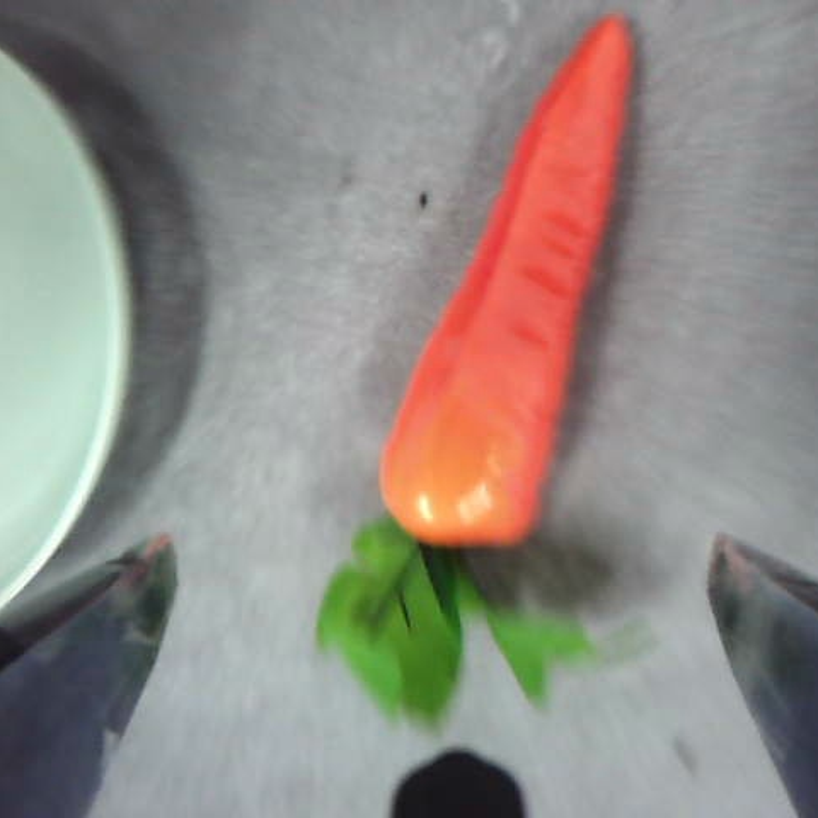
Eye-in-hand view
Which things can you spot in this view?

I can see an orange-red carrot with green leaves, part of a pale green round dish, and the gripper's fingers, all over a grey surface.

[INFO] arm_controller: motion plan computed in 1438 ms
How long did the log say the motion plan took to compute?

The log says it took 1438 ms.

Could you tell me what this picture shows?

A shiny, toy-like carrot with green leaves lies on a grey surface between open gripper fingers, with the edge of a pale green dish at the left.

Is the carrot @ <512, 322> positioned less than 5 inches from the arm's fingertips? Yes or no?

Yes

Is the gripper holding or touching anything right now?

Nothing, it looks empty.

